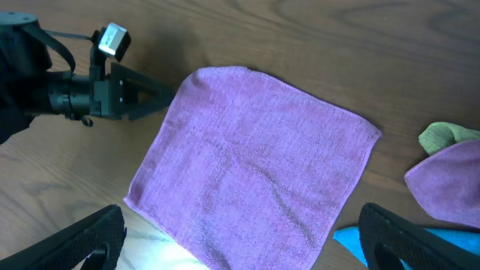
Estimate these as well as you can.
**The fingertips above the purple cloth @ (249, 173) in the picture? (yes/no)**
No.

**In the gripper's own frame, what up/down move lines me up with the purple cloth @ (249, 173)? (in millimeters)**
For the arm to point straight at the purple cloth @ (249, 173), its up/down shift in the tool frame is 133 millimetres down.

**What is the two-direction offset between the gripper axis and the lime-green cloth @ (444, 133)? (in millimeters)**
It's 260 millimetres right and 56 millimetres down in the gripper's frame.

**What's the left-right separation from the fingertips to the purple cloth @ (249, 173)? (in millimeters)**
Maybe 16 millimetres right.

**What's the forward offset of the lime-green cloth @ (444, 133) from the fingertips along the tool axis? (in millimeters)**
That'd be 208 millimetres.

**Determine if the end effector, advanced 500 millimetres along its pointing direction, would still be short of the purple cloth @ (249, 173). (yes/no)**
No.

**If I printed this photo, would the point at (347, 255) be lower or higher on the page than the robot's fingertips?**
In the photo, the point at (347, 255) appears lower than the robot's fingertips.

